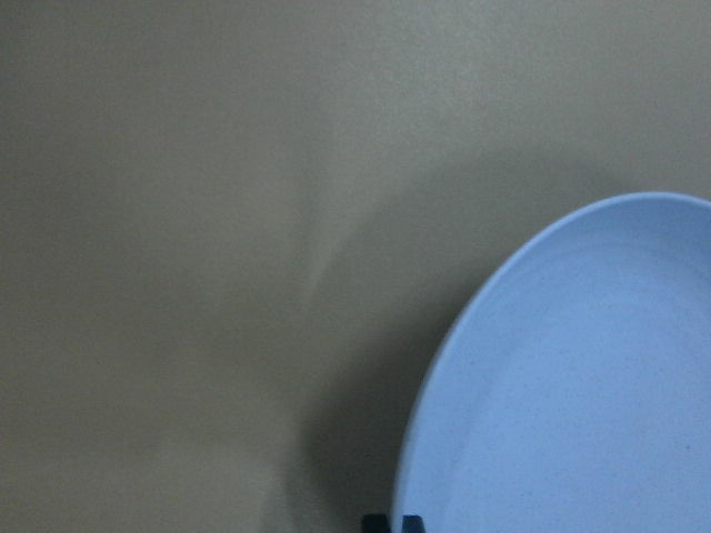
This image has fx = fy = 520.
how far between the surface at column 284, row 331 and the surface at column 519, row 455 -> Roughly 9.7 cm.
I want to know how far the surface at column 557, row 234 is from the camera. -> Roughly 18.3 cm.
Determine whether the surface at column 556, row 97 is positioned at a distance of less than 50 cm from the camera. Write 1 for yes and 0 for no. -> 1
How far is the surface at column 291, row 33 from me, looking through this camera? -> Roughly 19.2 cm.
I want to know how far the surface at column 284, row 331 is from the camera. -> Roughly 18.5 cm.
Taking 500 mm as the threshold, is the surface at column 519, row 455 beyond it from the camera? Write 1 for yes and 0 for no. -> 0
